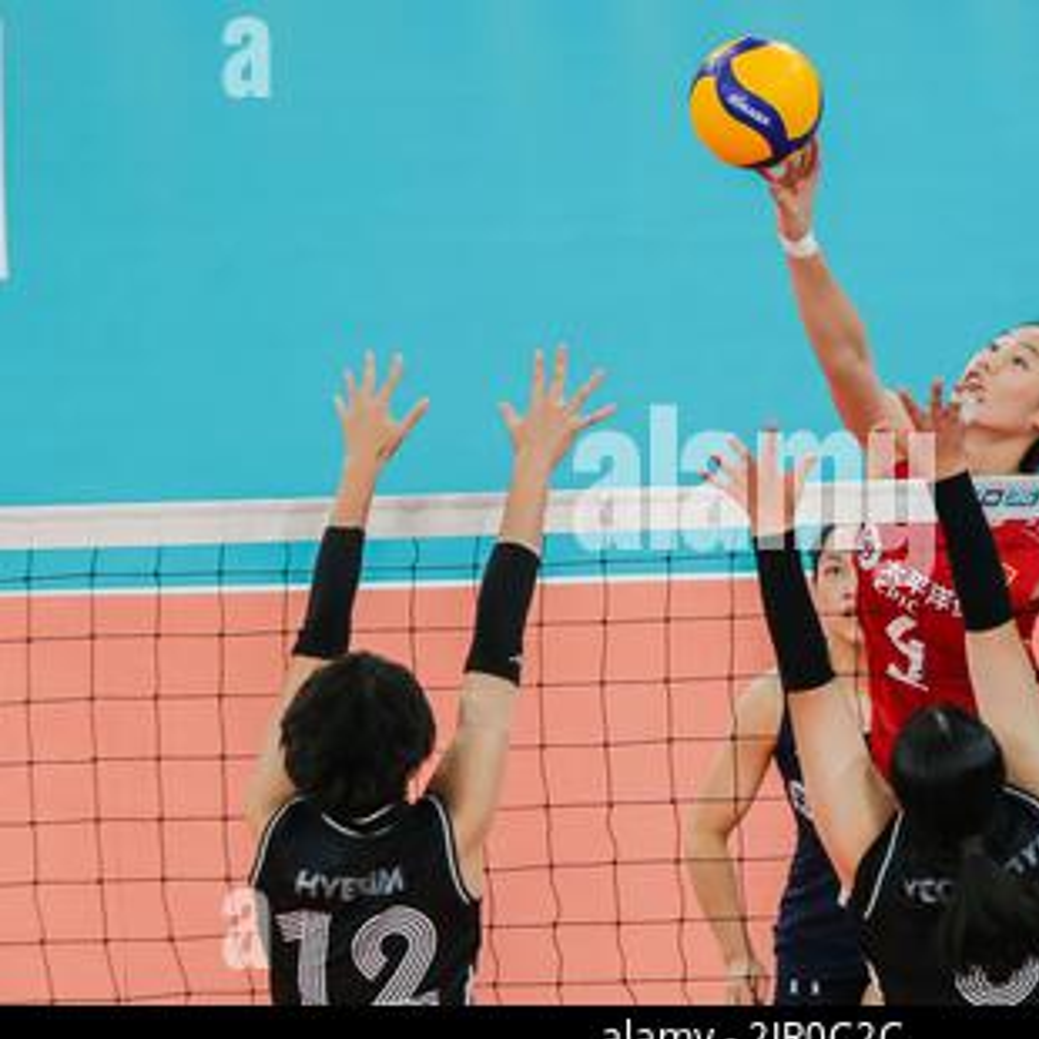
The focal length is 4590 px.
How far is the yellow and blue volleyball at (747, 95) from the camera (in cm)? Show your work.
Opposite edges: (687, 102), (824, 102)
Physical size ~ 27.2 cm
Size in pixels = 824 - 687 = 137 px
Distance from the camera = focal length * physical size / size in pixels = 4590 * 27.2 / 137 = 911.3 cm
